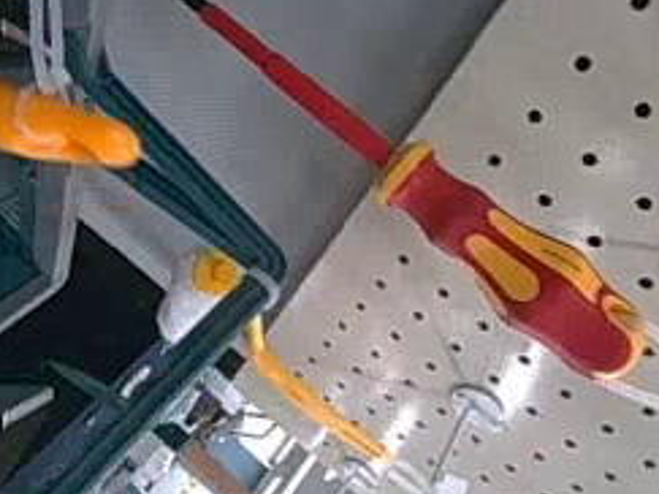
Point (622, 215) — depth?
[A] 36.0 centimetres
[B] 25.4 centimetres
B

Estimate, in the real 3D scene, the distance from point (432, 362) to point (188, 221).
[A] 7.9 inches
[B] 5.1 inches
A

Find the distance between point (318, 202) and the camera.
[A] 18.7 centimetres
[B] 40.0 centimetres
B

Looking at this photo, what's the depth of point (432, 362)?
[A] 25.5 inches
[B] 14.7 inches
B

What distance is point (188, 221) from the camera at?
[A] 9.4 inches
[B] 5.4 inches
A

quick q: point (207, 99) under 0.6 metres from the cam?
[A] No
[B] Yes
B

